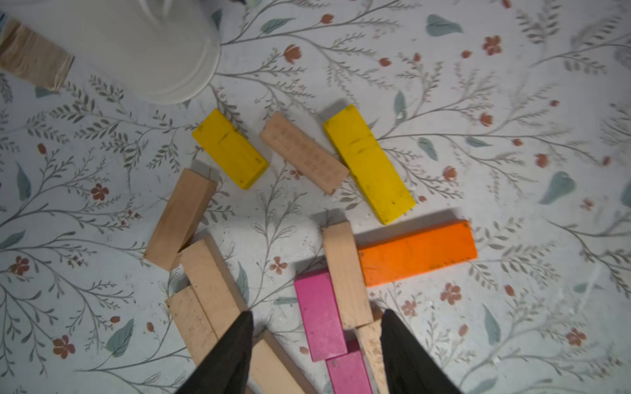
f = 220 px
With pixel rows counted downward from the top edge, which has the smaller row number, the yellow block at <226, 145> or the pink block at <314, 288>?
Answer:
The yellow block.
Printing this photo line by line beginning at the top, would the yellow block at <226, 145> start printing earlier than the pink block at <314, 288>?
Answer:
Yes.
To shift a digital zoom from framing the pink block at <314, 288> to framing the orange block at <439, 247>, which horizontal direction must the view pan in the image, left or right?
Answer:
Right.
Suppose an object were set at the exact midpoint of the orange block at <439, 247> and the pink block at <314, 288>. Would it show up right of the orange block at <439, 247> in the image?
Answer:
No.
